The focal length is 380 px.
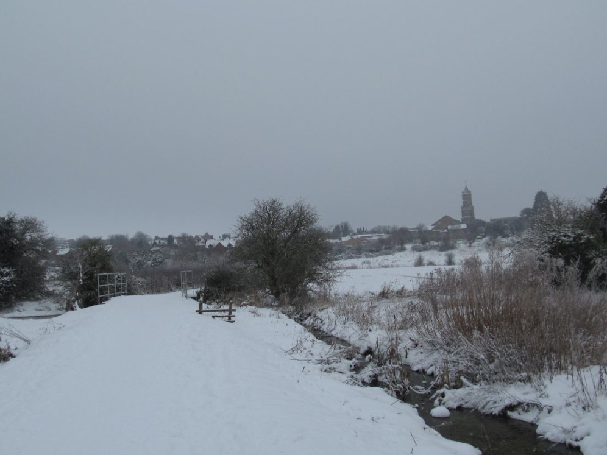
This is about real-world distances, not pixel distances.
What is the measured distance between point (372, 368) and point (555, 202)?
15.6 metres

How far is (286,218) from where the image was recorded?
2027 cm

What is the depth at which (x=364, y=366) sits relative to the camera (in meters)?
8.27

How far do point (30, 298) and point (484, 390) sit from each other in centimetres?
2918

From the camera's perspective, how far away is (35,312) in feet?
78.3

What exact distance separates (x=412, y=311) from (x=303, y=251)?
30.7 ft

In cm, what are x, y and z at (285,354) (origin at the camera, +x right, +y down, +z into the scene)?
(-43, 302, 897)

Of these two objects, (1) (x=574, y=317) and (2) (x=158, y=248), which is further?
(2) (x=158, y=248)

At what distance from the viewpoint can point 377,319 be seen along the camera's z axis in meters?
11.9

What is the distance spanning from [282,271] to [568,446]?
15.9 m

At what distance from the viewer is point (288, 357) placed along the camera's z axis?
8687mm

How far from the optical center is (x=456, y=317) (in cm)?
755

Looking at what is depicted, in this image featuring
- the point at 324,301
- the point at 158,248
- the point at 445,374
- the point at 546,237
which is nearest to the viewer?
the point at 445,374

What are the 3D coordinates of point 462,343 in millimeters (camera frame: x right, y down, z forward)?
(3100, 2252, 7323)

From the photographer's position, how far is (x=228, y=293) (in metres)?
20.9

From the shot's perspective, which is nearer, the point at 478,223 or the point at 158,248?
the point at 158,248

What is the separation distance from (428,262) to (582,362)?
32941 mm

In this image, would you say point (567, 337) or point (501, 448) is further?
point (567, 337)

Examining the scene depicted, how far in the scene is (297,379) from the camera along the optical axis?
273 inches

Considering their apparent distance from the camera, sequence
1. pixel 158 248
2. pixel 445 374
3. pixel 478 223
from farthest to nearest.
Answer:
pixel 478 223, pixel 158 248, pixel 445 374

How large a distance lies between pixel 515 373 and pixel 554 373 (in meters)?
0.57

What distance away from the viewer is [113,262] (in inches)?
1065

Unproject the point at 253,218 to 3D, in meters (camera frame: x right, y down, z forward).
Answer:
(-2.66, -0.46, 20.20)
